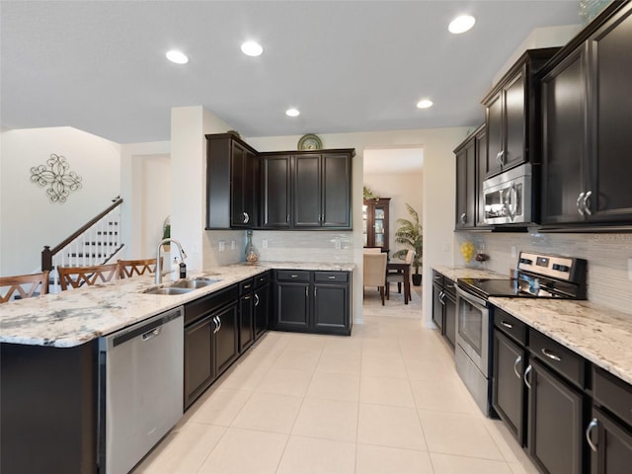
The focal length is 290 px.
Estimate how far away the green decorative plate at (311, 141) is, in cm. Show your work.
Opposite edges: (297, 143), (322, 143)
Physical size ≈ 37.8 cm
Size in the image = 322 − 297 = 25 px
Distance = focal length × physical size ÷ size in the image = 290 × 37.8 ÷ 25 = 438.5 cm
